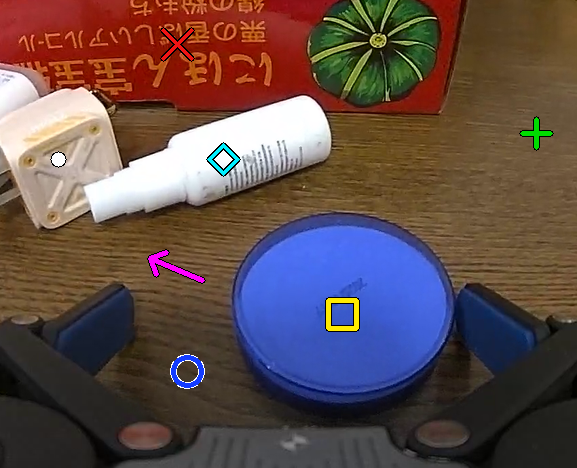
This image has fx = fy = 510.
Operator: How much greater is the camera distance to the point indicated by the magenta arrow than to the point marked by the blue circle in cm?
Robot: 3.1
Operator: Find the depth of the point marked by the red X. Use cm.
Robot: 21.4
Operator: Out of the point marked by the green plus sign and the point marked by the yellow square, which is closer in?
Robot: point marked by the yellow square
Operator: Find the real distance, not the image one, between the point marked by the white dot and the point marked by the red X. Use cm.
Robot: 7.9
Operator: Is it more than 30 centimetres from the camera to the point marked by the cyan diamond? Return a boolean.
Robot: False
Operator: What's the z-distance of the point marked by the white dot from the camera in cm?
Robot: 17.4
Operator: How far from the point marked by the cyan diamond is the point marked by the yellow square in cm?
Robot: 7.3
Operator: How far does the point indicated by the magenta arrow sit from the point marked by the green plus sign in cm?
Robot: 19.4
